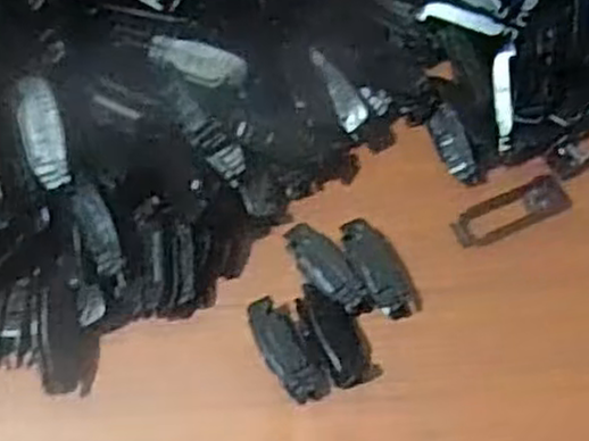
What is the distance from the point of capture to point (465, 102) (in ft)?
1.381

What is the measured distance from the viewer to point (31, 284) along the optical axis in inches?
15.18

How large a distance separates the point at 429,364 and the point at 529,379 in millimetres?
47

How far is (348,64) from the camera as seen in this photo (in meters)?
0.422

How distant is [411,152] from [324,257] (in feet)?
0.264

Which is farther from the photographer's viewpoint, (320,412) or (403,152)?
(403,152)

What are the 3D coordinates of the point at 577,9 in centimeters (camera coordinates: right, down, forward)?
(14.1, -10.5, 42.0)

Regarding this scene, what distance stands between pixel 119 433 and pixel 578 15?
30.0 cm

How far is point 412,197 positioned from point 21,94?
189 mm

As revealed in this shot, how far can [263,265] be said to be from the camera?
0.406 metres

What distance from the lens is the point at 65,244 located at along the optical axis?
0.383 meters

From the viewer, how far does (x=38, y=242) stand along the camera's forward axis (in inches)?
15.09

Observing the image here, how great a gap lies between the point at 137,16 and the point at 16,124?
0.279ft

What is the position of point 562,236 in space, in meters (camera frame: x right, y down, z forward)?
(0.131, 0.008, 0.406)

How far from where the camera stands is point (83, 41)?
16.04 inches

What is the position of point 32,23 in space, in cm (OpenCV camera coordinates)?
(-12.0, -9.0, 39.8)

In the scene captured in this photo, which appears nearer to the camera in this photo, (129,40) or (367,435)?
(367,435)

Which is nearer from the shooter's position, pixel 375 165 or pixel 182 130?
pixel 182 130

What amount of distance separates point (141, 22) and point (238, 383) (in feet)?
0.598

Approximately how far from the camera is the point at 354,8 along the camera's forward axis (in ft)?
1.464

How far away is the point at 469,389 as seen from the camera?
0.377m
